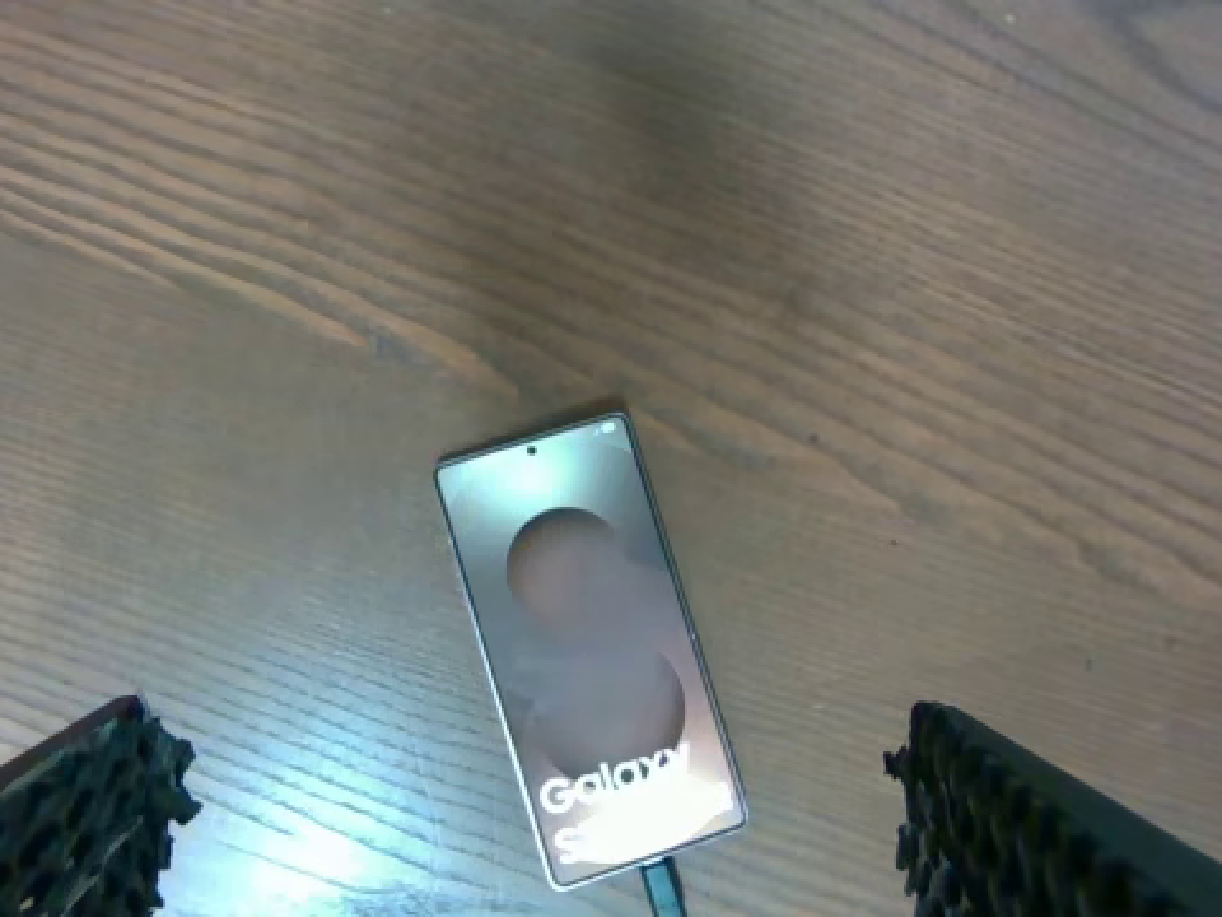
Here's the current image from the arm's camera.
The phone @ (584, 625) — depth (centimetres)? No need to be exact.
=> approximately 31 centimetres
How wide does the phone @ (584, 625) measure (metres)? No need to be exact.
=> approximately 0.08 metres
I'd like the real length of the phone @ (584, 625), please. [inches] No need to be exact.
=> approximately 6 inches
